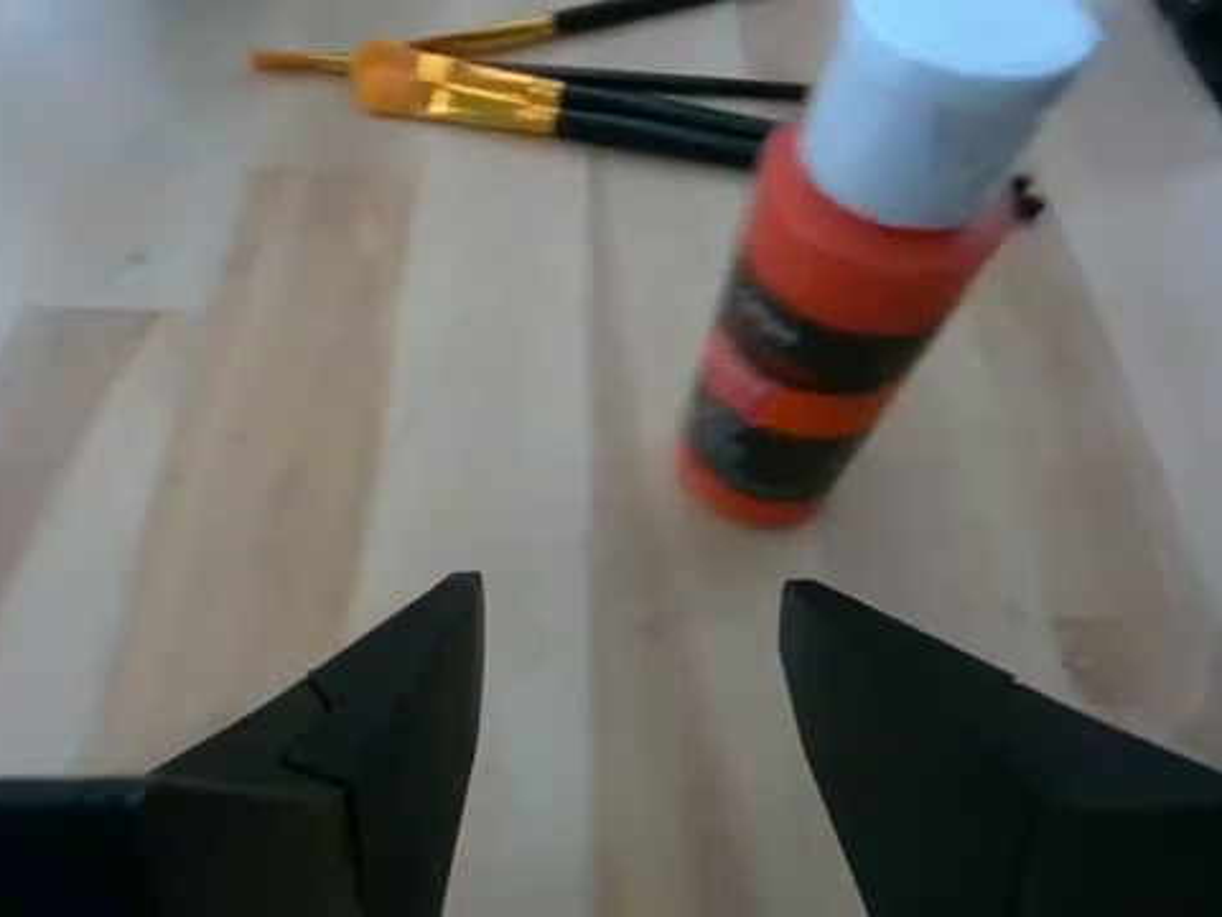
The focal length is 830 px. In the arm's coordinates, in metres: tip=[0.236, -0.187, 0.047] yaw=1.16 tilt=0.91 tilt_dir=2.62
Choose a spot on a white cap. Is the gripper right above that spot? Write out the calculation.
White cap: at (950, 72)
Going straight down, the gripper lands at: (582, 705)
Offset right in the picture ≈ 0.024 m
Offset up in the picture ≈ 0.039 m
Picture right, in the arm's axes = (cos(yaw), sin(yaw)) = (cos(1.16), sin(1.16)) = (0.399, 0.917)
Picture up, in the arm's axes = (-sin(yaw), cos(yaw)) = (-0.917, 0.399)
Move = offset right × picture right + offset up × picture up = 0.024 × (0.399, 0.917) + 0.039 × (-0.917, 0.399) = (-0.026, 0.038) m
New position = tip + move = (0.236, -0.187) + (-0.026, 0.038) = (0.210, -0.149) m
Length of the move = √((-0.026)² + 0.038²) = 0.046 m
Lined up (within 0.02 m)? 0.046 ≥ 0.02, so no
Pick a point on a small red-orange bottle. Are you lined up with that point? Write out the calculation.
Small red-orange bottle: at (877, 227)
Going straight down, the gripper lands at: (582, 705)
Offset right in the picture ≈ 0.026 m
Offset up in the picture ≈ 0.040 m
Picture right, in the arm's axes = (cos(yaw), sin(yaw)) = (cos(1.16), sin(1.16)) = (0.399, 0.917)
Picture up, in the arm's axes = (-sin(yaw), cos(yaw)) = (-0.917, 0.399)
Move = offset right × picture right + offset up × picture up = 0.026 × (0.399, 0.917) + 0.040 × (-0.917, 0.399) = (-0.026, 0.040) m
New position = tip + move = (0.236, -0.187) + (-0.026, 0.040) = (0.210, -0.147) m
Length of the move = √((-0.026)² + 0.040²) = 0.048 m
Lined up (within 0.02 m)? 0.048 ≥ 0.02, so no
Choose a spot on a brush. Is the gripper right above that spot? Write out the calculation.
Brush: at (431, 90)
Going straight down, the gripper lands at: (582, 705)
Offset right in the picture ≈ -0.039 m
Offset up in the picture ≈ 0.161 m
Picture right, in the arm's axes = (cos(yaw), sin(yaw)) = (cos(1.16), sin(1.16)) = (0.399, 0.917)
Picture up, in the arm's axes = (-sin(yaw), cos(yaw)) = (-0.917, 0.399)
Move = offset right × picture right + offset up × picture up = -0.039 × (0.399, 0.917) + 0.161 × (-0.917, 0.399) = (-0.163, 0.028) m
New position = tip + move = (0.236, -0.187) + (-0.163, 0.028) = (0.073, -0.159) m
Length of the move = √((-0.163)² + 0.028²) = 0.165 m
Lined up (within 0.02 m)? 0.165 ≥ 0.02, so no
